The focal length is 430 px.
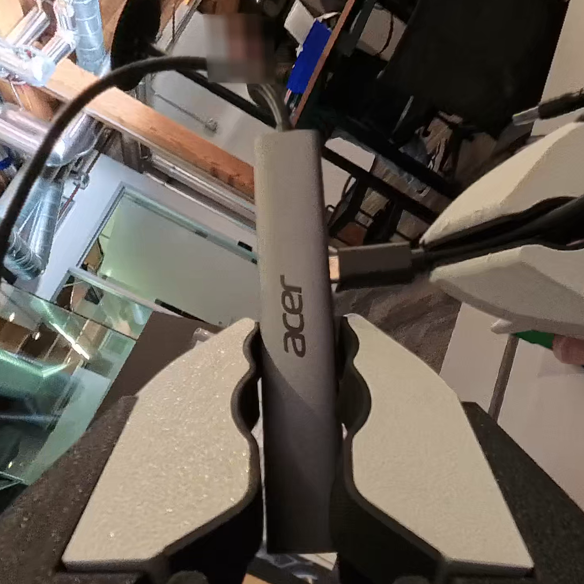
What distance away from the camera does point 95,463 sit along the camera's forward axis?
0.246 ft

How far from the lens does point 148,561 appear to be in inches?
2.28

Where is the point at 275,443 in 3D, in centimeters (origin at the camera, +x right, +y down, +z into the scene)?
(-0.4, 4.1, 10.9)

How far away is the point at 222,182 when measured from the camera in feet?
10.774

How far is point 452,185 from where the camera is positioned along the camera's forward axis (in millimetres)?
2737

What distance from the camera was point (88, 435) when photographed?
8.2 centimetres

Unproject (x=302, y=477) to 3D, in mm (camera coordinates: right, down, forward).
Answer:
(3, 49, 106)

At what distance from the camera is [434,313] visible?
2.496 m

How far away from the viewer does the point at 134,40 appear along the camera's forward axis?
1983 millimetres

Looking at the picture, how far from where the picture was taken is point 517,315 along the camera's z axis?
11.5cm

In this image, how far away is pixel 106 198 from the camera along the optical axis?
4276 mm
